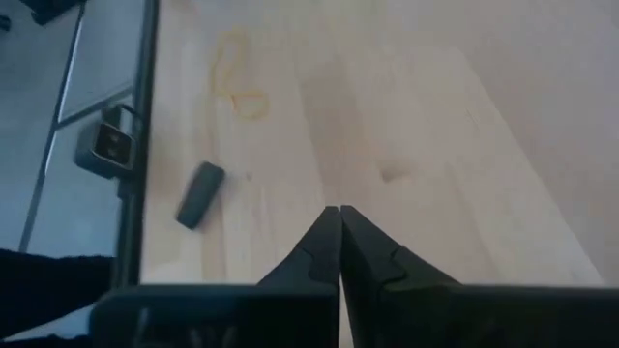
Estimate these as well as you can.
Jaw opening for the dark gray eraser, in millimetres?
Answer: 24 mm.
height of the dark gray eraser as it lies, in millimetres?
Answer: 18 mm.
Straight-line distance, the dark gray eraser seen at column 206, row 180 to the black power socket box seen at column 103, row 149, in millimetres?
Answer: 120 mm.
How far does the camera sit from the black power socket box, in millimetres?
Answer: 308 mm.
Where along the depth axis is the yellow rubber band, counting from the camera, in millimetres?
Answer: 348 mm.
